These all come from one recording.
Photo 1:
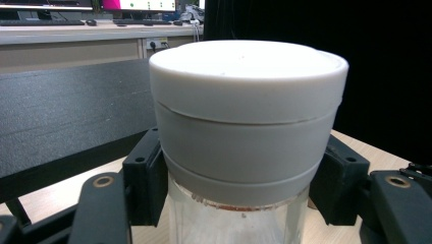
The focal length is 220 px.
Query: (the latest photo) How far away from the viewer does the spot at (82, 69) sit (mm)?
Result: About 271mm.
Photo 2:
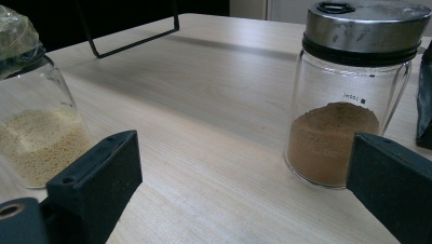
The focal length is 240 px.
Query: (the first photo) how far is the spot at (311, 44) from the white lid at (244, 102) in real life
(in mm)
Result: About 1254mm.
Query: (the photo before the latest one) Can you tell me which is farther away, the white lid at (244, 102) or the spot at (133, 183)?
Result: The spot at (133, 183).
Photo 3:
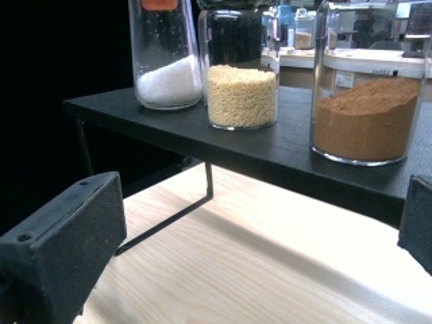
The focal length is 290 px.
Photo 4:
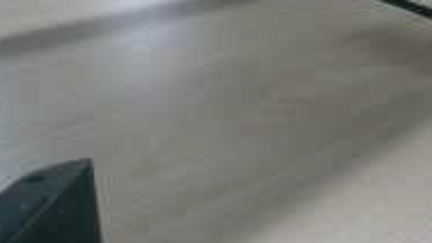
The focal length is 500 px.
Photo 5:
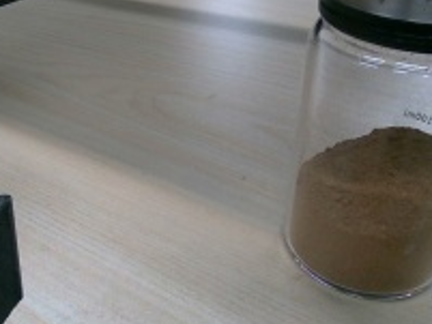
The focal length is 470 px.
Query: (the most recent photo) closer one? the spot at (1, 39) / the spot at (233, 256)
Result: The spot at (233, 256).
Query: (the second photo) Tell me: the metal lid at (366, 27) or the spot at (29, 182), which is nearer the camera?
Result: The metal lid at (366, 27).
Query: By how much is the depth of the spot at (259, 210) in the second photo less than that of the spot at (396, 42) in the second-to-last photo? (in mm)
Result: 193mm.
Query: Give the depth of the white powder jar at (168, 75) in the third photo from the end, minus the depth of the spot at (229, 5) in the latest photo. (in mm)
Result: -168mm.
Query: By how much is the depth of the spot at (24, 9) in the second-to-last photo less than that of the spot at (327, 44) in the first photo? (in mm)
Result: 701mm.
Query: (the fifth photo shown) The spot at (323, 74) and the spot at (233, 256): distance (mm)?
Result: About 79mm.
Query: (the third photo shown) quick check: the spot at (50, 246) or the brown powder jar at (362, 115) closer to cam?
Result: The spot at (50, 246).
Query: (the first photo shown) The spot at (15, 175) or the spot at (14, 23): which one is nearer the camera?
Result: The spot at (15, 175).
